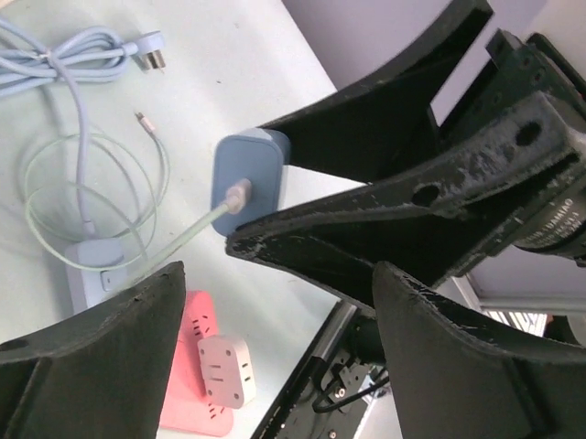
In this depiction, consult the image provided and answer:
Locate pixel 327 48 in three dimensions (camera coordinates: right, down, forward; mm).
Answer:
(56, -280, 642)

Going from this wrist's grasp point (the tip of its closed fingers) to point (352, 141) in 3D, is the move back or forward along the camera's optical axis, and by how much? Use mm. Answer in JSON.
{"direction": "forward", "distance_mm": 51}

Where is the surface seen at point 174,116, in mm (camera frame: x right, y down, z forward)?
(-135, -117, 444)

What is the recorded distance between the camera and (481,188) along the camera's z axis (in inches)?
4.56

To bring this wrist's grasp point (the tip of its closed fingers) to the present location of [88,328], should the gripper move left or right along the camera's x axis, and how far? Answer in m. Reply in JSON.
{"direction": "left", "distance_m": 0.038}

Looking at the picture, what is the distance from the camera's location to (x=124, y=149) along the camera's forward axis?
0.402 meters

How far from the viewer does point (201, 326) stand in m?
0.396

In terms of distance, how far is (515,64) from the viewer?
0.149 m

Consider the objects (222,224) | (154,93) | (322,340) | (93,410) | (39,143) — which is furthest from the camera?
(322,340)

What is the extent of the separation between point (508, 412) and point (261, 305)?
43.9 cm

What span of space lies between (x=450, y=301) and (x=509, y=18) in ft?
1.739

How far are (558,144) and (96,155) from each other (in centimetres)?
38.9

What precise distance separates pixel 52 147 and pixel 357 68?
467mm

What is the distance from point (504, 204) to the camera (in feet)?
0.404

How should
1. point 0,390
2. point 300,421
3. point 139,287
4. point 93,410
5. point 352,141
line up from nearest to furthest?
point 0,390, point 93,410, point 139,287, point 352,141, point 300,421

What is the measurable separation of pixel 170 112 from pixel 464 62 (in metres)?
0.424

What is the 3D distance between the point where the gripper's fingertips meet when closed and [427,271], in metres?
0.057

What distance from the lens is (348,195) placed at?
0.467 feet

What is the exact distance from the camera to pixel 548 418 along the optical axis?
57mm

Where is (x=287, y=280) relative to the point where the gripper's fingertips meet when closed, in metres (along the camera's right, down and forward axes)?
(-0.002, 0.061, 0.370)

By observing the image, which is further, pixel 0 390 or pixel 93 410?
pixel 93 410

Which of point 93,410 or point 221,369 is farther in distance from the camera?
point 221,369

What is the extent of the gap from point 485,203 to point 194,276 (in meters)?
0.357

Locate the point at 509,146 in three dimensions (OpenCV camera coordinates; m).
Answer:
(0.062, -0.021, 0.113)

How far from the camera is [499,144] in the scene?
0.116 meters

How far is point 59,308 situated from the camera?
1.138 ft
